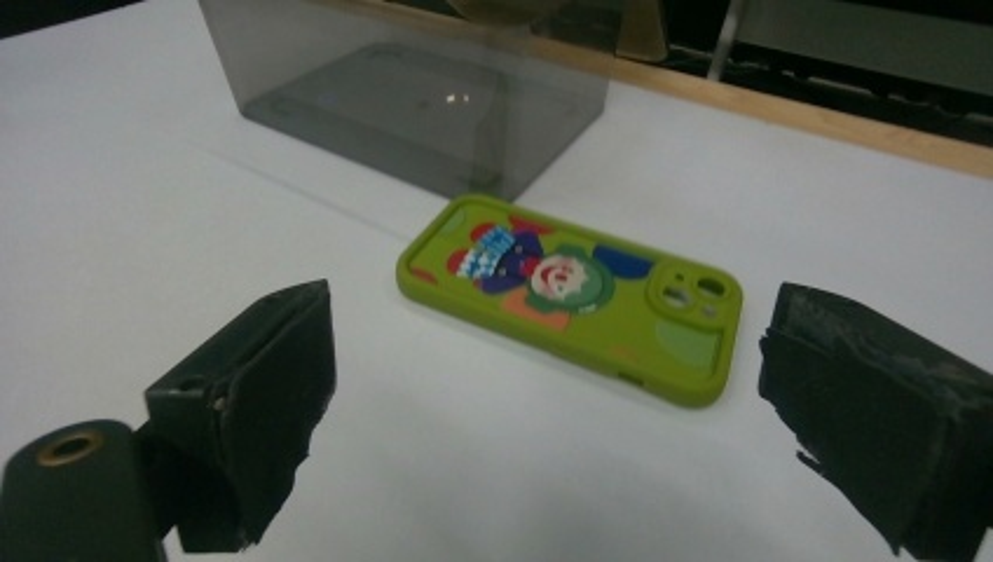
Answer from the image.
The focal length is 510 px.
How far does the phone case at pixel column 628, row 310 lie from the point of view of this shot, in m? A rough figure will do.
around 0.22 m

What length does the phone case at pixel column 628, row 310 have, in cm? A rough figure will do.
around 15 cm

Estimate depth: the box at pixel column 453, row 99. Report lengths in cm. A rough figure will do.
around 25 cm

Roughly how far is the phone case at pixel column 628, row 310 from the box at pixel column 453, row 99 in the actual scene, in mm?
around 131 mm

